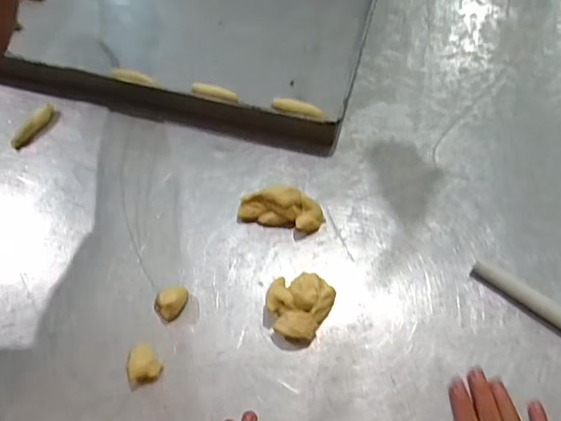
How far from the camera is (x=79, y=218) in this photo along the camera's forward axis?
571 millimetres

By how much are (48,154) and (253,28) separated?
0.349 m

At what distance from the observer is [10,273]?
0.538 m

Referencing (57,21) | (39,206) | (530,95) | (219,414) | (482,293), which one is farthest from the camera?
(57,21)

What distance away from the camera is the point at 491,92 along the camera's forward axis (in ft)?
2.147

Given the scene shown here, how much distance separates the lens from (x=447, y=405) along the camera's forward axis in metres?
0.467

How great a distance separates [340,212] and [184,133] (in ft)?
0.768

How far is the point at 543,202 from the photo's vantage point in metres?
0.573

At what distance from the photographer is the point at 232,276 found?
53.4 centimetres

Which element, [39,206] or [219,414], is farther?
[39,206]

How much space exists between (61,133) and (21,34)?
0.645ft

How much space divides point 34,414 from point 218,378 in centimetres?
18.4

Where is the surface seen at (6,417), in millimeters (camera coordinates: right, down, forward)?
(-272, 205, 468)

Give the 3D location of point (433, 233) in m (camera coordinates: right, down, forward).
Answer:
(0.180, 0.027, 0.556)

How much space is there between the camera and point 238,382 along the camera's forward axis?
480mm

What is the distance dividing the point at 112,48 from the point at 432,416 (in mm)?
643

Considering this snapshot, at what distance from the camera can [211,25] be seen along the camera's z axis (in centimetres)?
73.1

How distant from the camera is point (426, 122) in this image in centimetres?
63.0

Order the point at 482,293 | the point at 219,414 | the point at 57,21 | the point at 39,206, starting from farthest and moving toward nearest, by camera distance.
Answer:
the point at 57,21 → the point at 39,206 → the point at 482,293 → the point at 219,414

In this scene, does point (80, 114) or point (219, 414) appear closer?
point (219, 414)

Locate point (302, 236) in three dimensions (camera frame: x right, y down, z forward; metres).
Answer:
(0.025, 0.031, 0.557)

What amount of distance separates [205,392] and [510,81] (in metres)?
0.571

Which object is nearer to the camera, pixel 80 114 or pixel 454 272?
pixel 454 272
